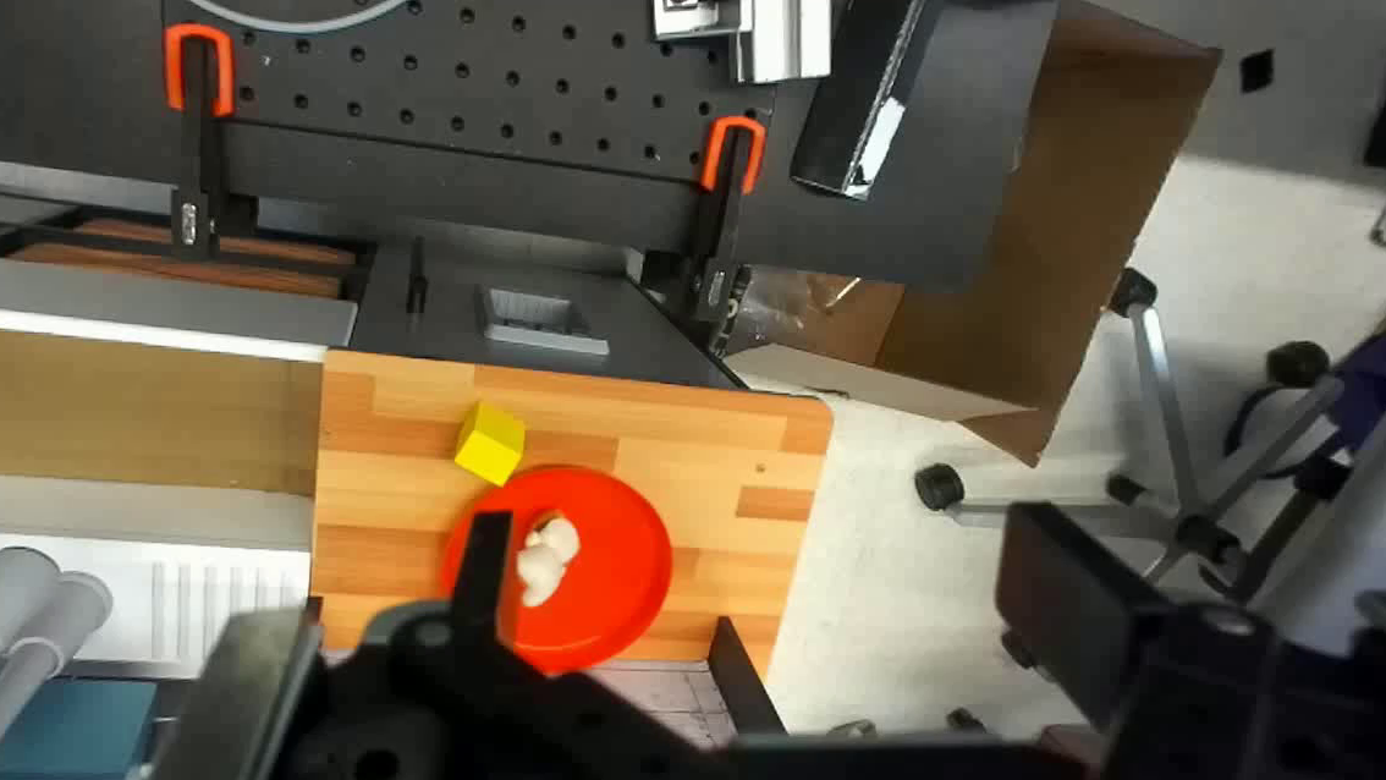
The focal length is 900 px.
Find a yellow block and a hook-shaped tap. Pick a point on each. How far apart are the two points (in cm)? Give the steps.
Yellow block: at (489, 444), depth: about 63.5 cm
Hook-shaped tap: at (1, 611), depth: about 60.6 cm
Difference across the image: about 34.5 cm
Depth difference = 63.5 - 60.6 = 2.9 cm
Total distance = sqrt(difference across the image^2 + depth difference^2) = sqrt(34.5^2 + 2.9^2) = 34.6 cm
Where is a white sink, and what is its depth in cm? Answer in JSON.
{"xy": [73, 500], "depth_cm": 71.3}
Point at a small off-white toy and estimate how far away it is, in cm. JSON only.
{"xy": [542, 573], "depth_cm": 67.9}
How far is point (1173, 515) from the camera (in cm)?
147.2
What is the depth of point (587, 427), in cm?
68.4
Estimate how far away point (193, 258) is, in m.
0.476
